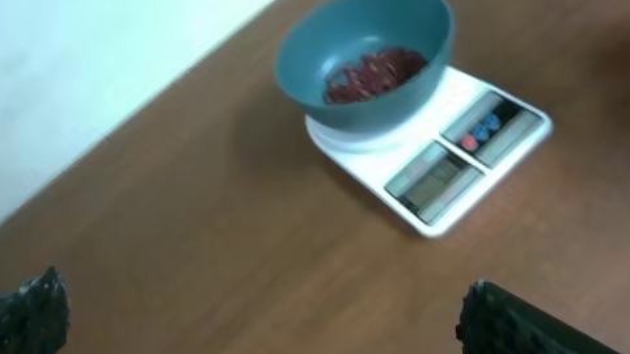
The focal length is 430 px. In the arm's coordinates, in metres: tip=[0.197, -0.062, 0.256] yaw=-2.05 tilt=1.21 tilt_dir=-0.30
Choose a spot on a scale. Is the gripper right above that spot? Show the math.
Scale: at (432, 163)
Spot straight below the gripper: below the picture
Offset right in the picture ≈ 0.046 m
Offset up in the picture ≈ 0.205 m
Picture right, in the arm's axes = (cos(yaw), sin(yaw)) = (cos(-2.05), sin(-2.05)) = (-0.461, -0.887)
Picture up, in the arm's axes = (-sin(yaw), cos(yaw)) = (0.887, -0.461)
Move = offset right · picture right + offset up · picture up = 0.046 · (-0.461, -0.887) + 0.205 · (0.887, -0.461) = (0.161, -0.135) m
New position = tip + move = (0.197, -0.062) + (0.161, -0.135) = (0.358, -0.197) m
Distance to move = √(0.161² + (-0.135)²) = 0.210 m
Lined up (within 0.02 m)? 0.210 ≥ 0.02, so no
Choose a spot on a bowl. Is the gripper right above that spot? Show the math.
Bowl: at (397, 13)
Spot straight below the gripper: below the picture
Offset right in the picture ≈ 0.055 m
Offset up in the picture ≈ 0.359 m
Picture right, in the arm's axes = (cos(yaw), sin(yaw)) = (cos(-2.05), sin(-2.05)) = (-0.461, -0.887)
Picture up, in the arm's axes = (-sin(yaw), cos(yaw)) = (0.887, -0.461)
Move = offset right · picture right + offset up · picture up = 0.055 · (-0.461, -0.887) + 0.359 · (0.887, -0.461) = (0.293, -0.214) m
New position = tip + move = (0.197, -0.062) + (0.293, -0.214) = (0.490, -0.276) m
Distance to move = √(0.293² + (-0.214)²) = 0.363 m
Lined up (within 0.02 m)? 0.363 ≥ 0.02, so no
